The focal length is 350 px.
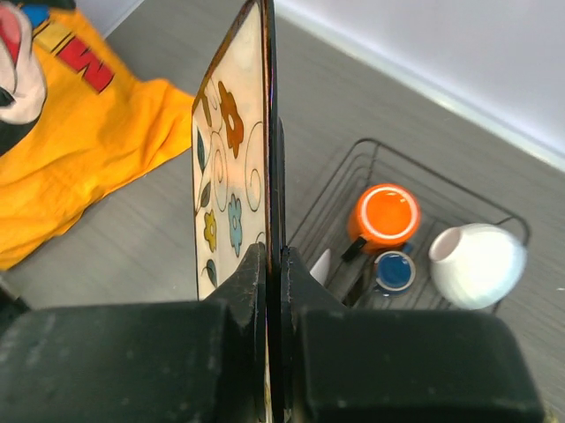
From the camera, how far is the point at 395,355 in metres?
0.03

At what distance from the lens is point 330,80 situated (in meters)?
0.64

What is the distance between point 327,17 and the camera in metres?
0.66

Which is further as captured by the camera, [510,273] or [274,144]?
[510,273]

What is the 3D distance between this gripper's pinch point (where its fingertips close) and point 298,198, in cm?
43.1

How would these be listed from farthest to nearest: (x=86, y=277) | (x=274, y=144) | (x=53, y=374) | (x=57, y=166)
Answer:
(x=86, y=277)
(x=57, y=166)
(x=274, y=144)
(x=53, y=374)

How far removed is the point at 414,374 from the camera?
0.100 feet

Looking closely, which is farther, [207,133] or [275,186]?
[207,133]

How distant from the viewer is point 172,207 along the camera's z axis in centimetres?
59.3

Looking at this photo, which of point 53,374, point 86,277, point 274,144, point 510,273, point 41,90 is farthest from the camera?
point 86,277

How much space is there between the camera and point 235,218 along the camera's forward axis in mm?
193

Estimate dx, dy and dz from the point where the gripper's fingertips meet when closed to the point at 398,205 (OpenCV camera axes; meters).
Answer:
(0.152, -0.025, 0.300)

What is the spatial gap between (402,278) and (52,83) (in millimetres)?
561

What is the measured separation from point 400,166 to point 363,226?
0.19m

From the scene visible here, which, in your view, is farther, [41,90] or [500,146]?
[500,146]

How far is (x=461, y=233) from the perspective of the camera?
16.96 inches

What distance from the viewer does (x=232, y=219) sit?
0.20m

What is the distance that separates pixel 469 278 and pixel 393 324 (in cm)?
43.5

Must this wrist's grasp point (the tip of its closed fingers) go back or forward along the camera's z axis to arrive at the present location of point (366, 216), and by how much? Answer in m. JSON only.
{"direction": "forward", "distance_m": 0.299}

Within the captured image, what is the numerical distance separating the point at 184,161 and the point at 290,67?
0.878ft

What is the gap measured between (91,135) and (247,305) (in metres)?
0.55

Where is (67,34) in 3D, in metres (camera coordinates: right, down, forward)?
(-0.330, -0.269, 0.521)

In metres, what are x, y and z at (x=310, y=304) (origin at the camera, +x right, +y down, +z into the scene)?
(0.006, 0.022, 0.083)

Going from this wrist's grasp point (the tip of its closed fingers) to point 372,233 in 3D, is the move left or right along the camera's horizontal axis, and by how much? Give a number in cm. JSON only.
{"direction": "right", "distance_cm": 11.7}

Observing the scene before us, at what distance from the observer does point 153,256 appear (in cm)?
57.1

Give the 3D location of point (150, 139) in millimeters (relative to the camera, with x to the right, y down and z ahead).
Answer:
(-234, -126, 605)

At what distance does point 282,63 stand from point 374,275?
44.3 centimetres
